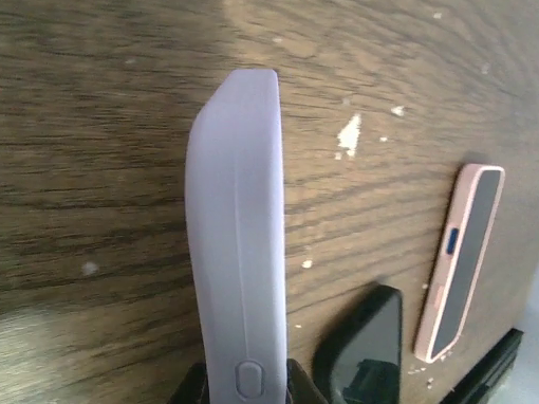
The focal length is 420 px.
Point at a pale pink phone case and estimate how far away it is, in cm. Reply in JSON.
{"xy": [469, 175], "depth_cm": 27.6}
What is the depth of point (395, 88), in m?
0.195
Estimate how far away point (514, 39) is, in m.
0.294
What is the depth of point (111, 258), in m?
0.112
